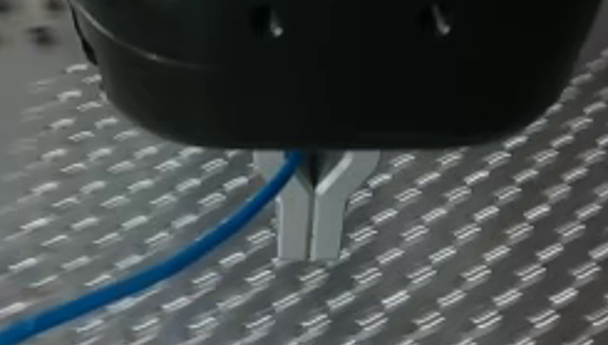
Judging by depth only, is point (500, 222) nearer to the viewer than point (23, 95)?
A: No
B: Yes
B

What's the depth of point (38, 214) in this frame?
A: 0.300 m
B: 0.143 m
A

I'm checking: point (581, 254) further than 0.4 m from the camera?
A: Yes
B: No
B

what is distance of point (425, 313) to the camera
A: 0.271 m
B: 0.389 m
A

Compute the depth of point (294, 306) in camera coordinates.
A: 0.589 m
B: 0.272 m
B

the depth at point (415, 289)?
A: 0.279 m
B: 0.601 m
A

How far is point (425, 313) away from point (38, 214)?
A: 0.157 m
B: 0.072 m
A

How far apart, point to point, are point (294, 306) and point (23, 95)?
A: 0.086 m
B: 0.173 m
B

